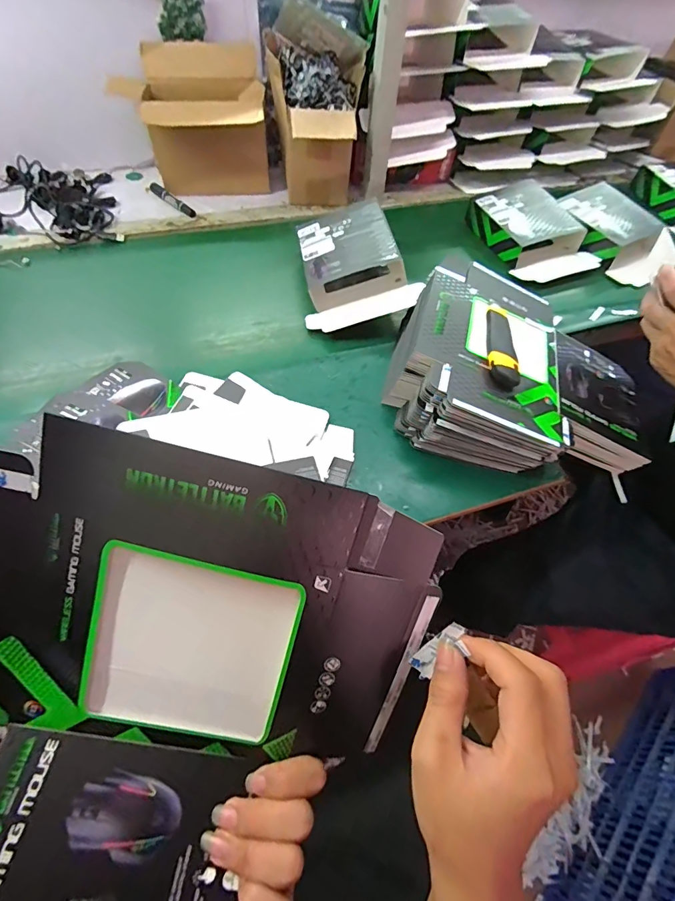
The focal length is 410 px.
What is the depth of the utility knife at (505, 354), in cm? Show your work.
Edges: (491, 306), (508, 392)
Physical size across the view ≈ 12.2 cm
Size in pixels = √((508 - 491)² + (392 - 306)²) = 88 px
Depth = focal length · physical size / size in pixels = 410 · 12.2 / 88 = 56.8 cm
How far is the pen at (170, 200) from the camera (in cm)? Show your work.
Edges: (149, 184), (195, 218)
Physical size across the view ≈ 12.2 cm
Size in pixels = √((195 - 149)² + (218 - 184)²) = 57 px
Depth = focal length · physical size / size in pixels = 410 · 12.2 / 57 = 87.8 cm
